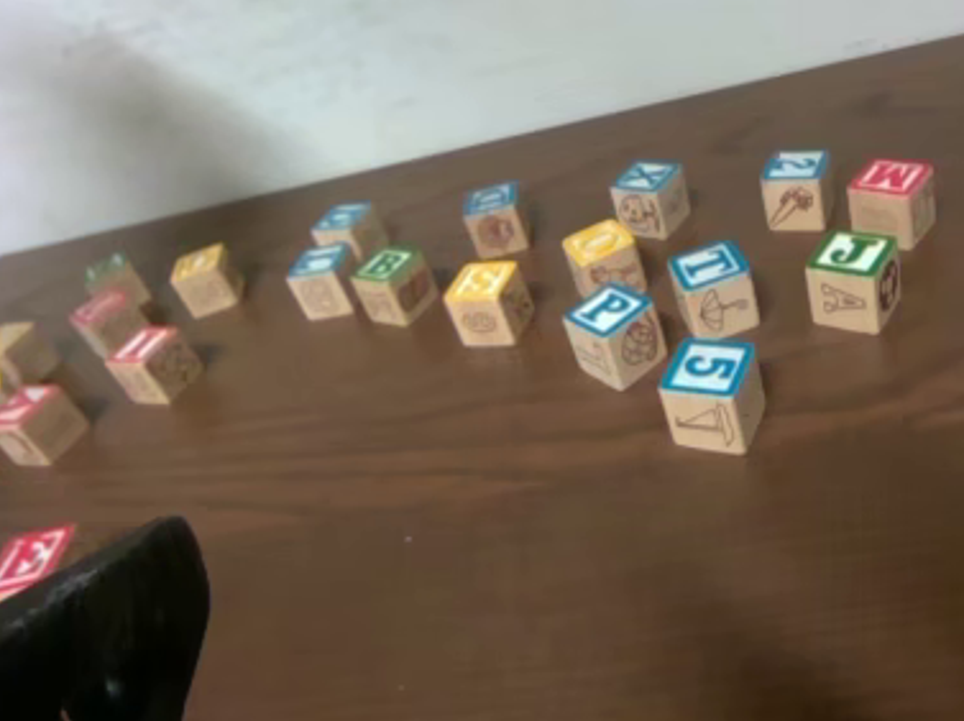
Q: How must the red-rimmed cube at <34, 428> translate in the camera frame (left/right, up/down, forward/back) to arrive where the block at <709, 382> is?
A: right 12.8in, up 1.4in, back 4.3in
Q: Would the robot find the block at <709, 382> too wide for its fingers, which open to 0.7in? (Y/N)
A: Y
